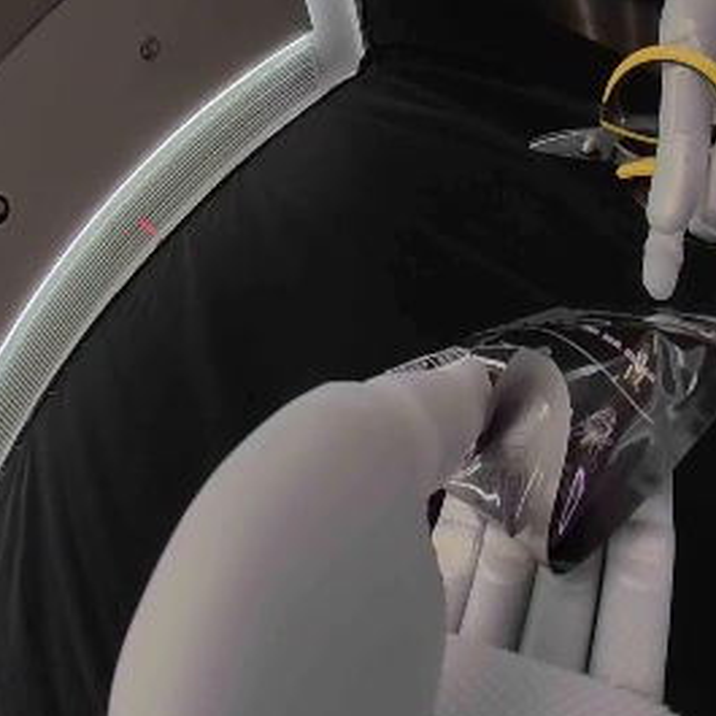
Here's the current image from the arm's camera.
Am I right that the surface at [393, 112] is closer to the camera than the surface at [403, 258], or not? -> no
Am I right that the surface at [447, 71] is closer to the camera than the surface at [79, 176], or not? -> no
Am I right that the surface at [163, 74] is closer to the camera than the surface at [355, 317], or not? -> no
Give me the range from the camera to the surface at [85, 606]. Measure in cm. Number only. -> 65.8
